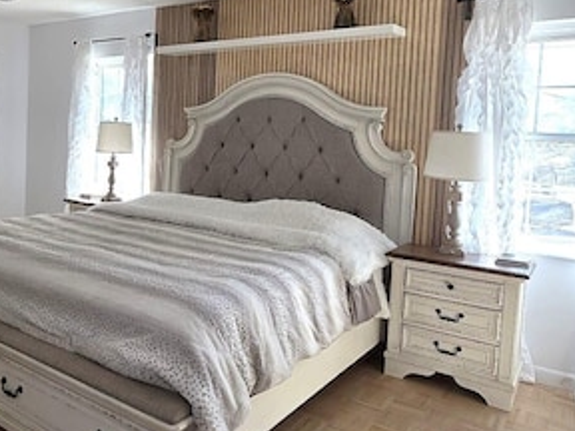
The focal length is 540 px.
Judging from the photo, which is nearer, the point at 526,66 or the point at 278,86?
the point at 526,66

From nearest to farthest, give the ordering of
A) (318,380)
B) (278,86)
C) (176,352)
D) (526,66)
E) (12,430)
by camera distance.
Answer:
(176,352)
(12,430)
(318,380)
(526,66)
(278,86)

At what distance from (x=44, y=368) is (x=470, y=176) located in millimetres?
2295

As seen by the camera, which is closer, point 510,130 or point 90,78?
point 510,130

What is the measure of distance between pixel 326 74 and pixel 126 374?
2684 mm

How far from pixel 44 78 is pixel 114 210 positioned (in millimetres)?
2617

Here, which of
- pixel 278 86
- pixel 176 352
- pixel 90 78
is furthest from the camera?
pixel 90 78

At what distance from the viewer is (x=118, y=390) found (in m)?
1.77

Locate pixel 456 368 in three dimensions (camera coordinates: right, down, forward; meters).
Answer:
(0.84, 0.79, 3.14)

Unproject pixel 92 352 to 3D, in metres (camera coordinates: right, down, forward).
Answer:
(-0.69, 0.48, 1.86)

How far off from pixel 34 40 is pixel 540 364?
208 inches

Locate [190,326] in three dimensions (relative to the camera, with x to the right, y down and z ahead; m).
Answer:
(-0.34, 0.37, 1.84)

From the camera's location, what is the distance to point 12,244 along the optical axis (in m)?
2.53

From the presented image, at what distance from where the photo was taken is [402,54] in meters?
3.59

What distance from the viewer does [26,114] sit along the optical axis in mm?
5514

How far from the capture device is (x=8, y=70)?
5277mm

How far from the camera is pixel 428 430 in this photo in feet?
9.07

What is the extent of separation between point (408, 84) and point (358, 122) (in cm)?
38

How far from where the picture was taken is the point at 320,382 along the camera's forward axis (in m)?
2.74

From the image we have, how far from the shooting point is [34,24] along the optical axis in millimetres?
5320

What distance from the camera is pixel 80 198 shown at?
478cm

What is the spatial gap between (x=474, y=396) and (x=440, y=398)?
198 mm

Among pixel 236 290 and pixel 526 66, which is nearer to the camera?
pixel 236 290
